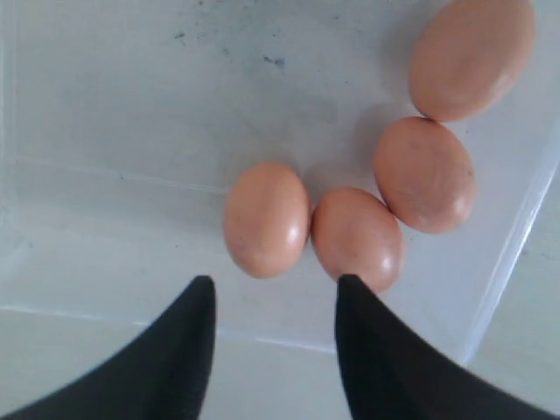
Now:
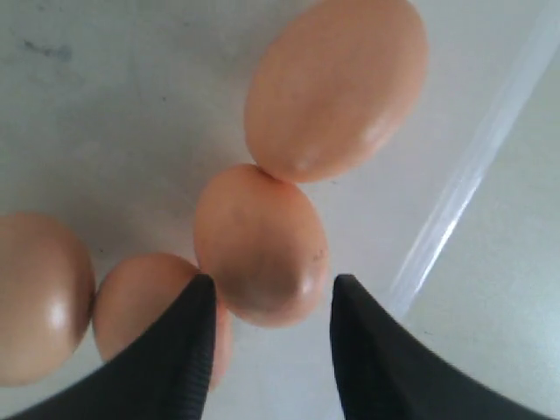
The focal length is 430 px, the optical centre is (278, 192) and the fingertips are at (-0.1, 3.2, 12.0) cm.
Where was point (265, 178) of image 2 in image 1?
[426, 121]
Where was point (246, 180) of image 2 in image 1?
[414, 123]
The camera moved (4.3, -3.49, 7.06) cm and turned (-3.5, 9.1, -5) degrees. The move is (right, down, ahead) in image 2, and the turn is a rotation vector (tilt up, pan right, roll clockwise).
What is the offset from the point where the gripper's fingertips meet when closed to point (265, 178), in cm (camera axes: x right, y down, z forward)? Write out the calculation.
Same point in image 1: (426, 121)
Lens distortion: small
Without the rotation = (426, 121) rotated by (3.5, -9.1, 5) degrees = (361, 107)
Parallax in x = 361 - 265 = 96 px
Pixels from centre = 361 - 278 = 83 px
Depth = (focal length · move right - pixels from centre · move ahead) / parallax = (430 · 4.3 - 83 · 7.06) / 96 = (1849 - 585.98) / 96 = 1263.02 / 96 = 13.2 cm
Right of the camera = (x - centre x) · depth / focal length = (265 - 278) · 13.2 / 430 = -0.4 cm
Down from the camera = (y - centre y) · depth / focal length = (178 - 192) · 13.2 / 430 = -0.4 cm
Offset = (right, down, depth) - fingertips = (-0.4, -0.4, 13.2) - (-0.1, 3.2, 12.0) = (-0.3, -3.6, 1.2) cm
Would closing now pinch that exact spot? no
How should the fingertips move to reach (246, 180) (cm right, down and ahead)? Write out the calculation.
Same point in image 1: (414, 123)
Lens distortion: small
Without the rotation = (414, 123) rotated by (3.5, -9.1, 5) degrees = (349, 108)
Parallax in x = 349 - 246 = 103 px
Pixels from centre = 349 - 278 = 71 px
Depth = (focal length · move right - pixels from centre · move ahead) / parallax = (430 · 4.3 - 71 · 7.06) / 103 = (1849 - 501.26) / 103 = 1347.74 / 103 = 13.1 cm
Right of the camera = (x - centre x) · depth / focal length = (246 - 278) · 13.1 / 430 = -1.0 cm
Down from the camera = (y - centre y) · depth / focal length = (180 - 192) · 13.1 / 430 = -0.4 cm
Offset = (right, down, depth) - fingertips = (-1.0, -0.4, 13.1) - (-0.1, 3.2, 12.0) = (-0.9, -3.6, 1.1) cm
Would closing now pinch that exact spot? no
